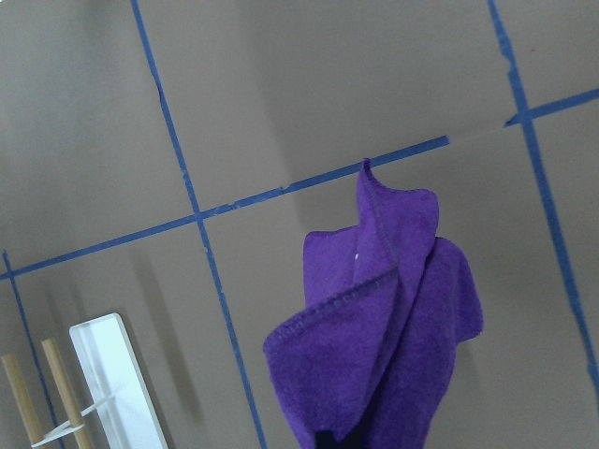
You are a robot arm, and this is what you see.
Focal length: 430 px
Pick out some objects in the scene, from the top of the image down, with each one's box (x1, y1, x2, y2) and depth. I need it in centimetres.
white plastic tray: [69, 313, 168, 449]; 66.7 cm
wooden rod: [42, 339, 93, 449]; 56.4 cm
wooden rod: [1, 354, 44, 444]; 55.6 cm

